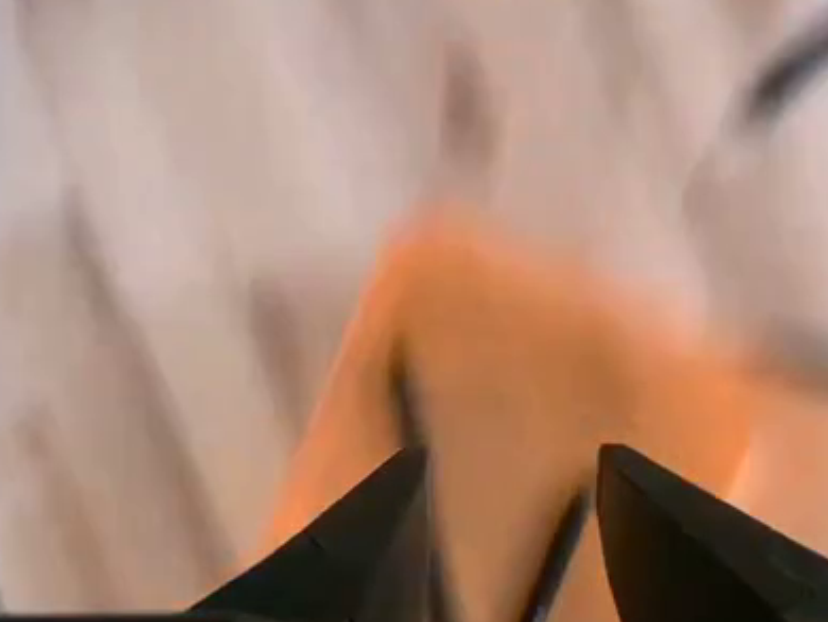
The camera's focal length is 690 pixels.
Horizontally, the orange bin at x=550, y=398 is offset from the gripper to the right.
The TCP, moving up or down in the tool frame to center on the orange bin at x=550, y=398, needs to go 7 centimetres down.
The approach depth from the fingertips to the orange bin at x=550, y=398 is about 17 centimetres.
